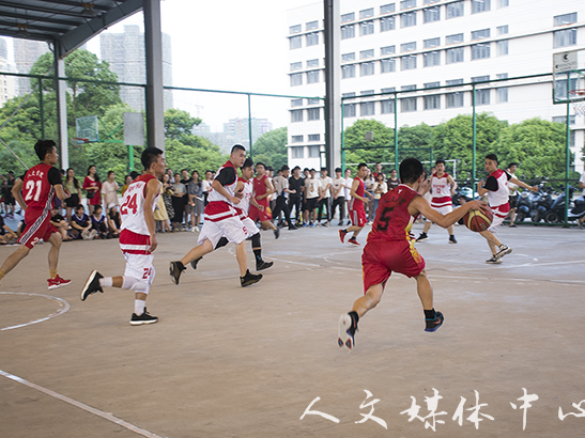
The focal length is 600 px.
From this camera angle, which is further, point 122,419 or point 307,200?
point 307,200

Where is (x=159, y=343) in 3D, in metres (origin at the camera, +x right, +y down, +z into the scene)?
(-1.23, 1.16, 5.55)

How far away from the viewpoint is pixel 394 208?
5198mm

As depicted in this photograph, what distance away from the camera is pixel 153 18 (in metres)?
19.2

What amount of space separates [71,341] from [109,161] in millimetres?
46915

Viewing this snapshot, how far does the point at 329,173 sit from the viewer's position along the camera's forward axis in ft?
74.9

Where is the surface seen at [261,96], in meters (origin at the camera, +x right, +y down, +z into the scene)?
(-1.11, -4.37, 21.35)

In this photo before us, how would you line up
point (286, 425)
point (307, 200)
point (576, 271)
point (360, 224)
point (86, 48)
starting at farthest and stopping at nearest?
point (86, 48)
point (307, 200)
point (360, 224)
point (576, 271)
point (286, 425)

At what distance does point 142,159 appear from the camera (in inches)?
256

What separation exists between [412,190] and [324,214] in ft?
58.3

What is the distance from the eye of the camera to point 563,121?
72.7 m

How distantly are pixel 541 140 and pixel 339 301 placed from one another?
225 ft

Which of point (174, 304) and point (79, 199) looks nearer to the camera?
point (174, 304)

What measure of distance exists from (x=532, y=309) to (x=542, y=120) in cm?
7345

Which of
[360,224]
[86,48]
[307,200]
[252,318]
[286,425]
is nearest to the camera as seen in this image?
[286,425]

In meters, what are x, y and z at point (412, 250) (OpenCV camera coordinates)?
(1.04, 0.27, 5.19)

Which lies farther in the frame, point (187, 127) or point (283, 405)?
point (187, 127)

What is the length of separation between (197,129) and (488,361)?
52.6 meters

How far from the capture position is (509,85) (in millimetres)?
79696

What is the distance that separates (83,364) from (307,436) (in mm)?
2340

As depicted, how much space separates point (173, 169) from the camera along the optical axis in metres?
53.0

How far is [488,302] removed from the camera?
7037 mm

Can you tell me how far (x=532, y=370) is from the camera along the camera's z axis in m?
4.53
